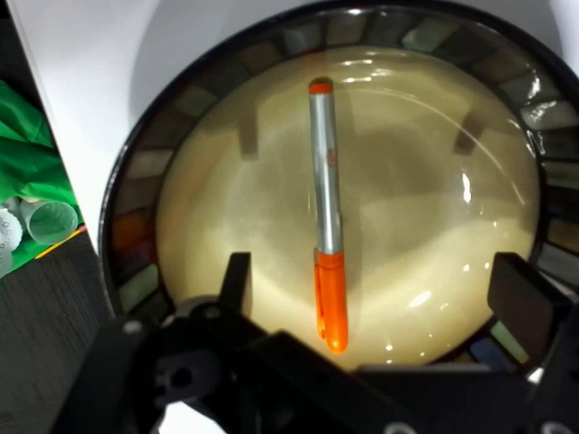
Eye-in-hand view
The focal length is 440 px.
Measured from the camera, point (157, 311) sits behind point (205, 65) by 4 cm.
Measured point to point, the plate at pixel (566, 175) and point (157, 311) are 18 cm apart.
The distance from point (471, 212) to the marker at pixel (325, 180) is 8 cm.
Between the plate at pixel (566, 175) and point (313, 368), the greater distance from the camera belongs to the plate at pixel (566, 175).
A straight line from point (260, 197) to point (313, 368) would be 13 cm long.
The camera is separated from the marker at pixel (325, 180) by 20 cm.
